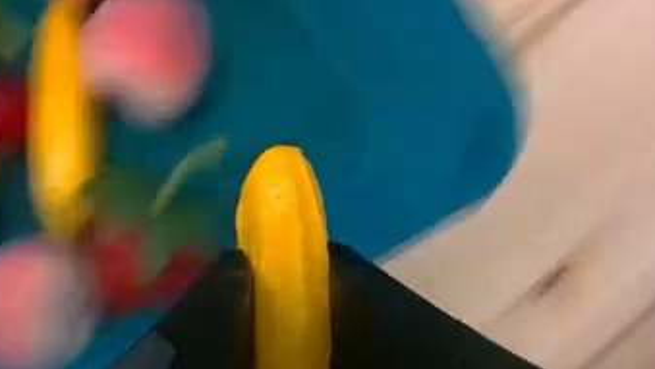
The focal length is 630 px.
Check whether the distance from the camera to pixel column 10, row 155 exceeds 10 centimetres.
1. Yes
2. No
1.

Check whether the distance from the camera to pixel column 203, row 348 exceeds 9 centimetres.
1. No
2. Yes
1.

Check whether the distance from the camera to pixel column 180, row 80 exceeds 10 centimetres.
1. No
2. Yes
2.

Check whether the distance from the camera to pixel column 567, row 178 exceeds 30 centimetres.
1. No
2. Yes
1.

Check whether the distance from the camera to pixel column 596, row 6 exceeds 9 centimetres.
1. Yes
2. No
1.

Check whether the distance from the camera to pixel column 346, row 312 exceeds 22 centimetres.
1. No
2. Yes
1.

